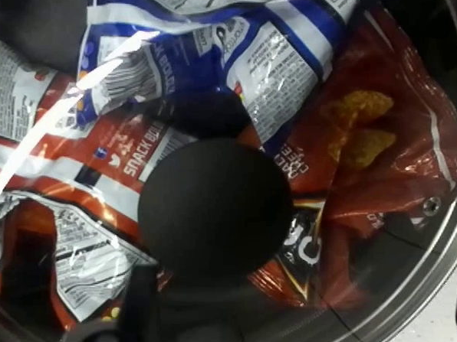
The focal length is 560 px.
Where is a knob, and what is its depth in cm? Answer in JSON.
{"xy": [214, 209], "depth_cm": 21.5}
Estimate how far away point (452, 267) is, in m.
0.29
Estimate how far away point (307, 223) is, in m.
0.29
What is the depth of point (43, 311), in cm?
31.0
